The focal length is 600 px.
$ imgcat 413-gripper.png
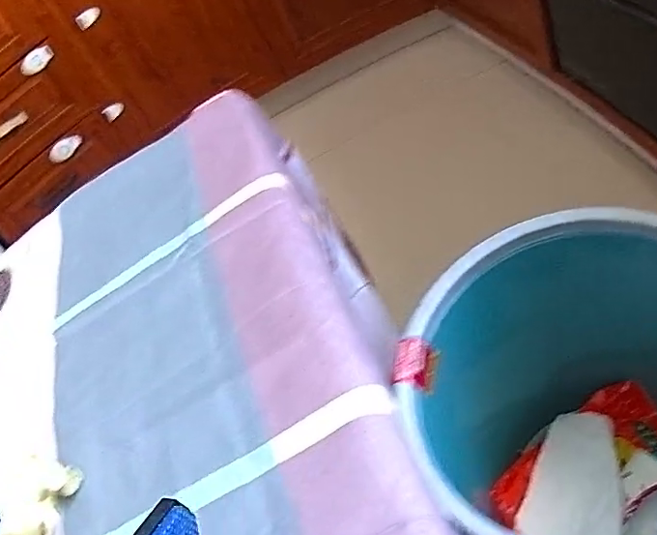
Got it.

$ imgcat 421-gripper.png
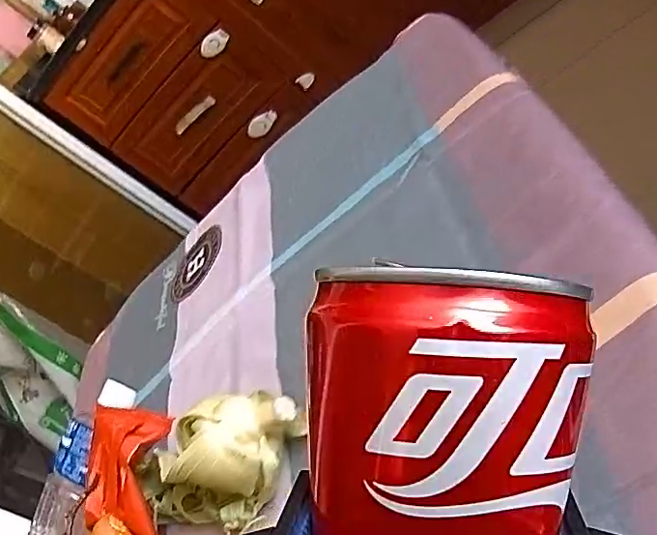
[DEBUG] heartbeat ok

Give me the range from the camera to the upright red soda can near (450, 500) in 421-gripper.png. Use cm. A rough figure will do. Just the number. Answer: 8
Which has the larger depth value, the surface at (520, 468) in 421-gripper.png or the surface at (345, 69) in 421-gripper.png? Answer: surface at (345, 69) in 421-gripper.png
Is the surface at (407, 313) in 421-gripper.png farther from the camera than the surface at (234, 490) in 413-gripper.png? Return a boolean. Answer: false
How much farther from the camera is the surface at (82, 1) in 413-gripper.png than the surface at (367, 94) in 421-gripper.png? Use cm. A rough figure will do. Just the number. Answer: 63
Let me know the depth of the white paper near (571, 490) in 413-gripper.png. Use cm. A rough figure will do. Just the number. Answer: 43
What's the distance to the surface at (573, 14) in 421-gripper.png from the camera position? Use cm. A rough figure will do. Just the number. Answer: 120
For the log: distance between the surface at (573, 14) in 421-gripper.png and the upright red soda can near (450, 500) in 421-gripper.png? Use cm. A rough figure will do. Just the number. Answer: 139
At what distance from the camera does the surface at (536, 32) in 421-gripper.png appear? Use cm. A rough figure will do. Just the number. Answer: 126
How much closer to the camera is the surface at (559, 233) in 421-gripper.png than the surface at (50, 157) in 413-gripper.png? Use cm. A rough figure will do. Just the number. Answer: 106
